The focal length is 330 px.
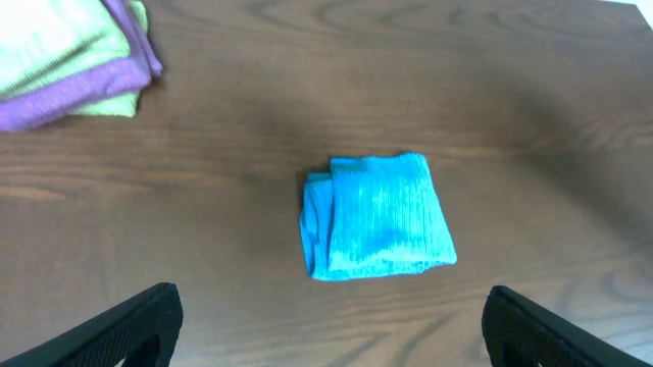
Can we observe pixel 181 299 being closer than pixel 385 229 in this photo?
Yes

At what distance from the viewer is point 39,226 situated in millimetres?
292

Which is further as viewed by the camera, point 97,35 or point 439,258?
point 439,258

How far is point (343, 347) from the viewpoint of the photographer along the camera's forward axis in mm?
323

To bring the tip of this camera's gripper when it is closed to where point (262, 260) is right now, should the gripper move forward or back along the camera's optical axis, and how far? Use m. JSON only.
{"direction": "forward", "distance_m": 0.237}

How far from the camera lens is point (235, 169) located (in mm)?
359

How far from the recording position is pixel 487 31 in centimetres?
56.7

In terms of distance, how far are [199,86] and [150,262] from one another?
0.20 m

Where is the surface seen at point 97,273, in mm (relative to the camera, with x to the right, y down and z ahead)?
(-205, 79, 291)

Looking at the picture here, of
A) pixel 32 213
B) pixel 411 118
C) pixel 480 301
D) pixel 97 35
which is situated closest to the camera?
pixel 97 35

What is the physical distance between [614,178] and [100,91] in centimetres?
69.8

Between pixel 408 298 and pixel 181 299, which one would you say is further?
pixel 408 298

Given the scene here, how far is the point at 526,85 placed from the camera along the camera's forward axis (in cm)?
54.3

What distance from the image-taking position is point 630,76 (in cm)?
63.6

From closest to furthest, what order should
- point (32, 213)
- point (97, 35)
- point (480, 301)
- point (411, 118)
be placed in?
point (97, 35) → point (32, 213) → point (480, 301) → point (411, 118)

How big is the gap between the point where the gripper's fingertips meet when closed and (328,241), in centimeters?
23.2

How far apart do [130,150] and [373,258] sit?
270 millimetres

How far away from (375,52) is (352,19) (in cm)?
6.4

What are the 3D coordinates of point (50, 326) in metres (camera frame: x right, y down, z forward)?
(-0.228, 0.117, 0.269)

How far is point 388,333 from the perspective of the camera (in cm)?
33.9

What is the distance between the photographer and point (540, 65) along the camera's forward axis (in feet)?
1.88

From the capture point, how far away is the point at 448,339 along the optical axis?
353mm

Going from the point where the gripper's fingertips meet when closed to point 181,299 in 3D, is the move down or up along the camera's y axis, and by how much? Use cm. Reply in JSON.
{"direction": "down", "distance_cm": 7.2}

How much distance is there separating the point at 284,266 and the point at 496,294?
26.8cm

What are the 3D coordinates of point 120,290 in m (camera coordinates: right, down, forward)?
(-0.184, 0.094, 0.291)

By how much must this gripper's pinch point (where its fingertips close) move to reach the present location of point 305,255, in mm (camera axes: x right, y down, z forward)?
(-23, 39, 246)

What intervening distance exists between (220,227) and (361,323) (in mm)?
172
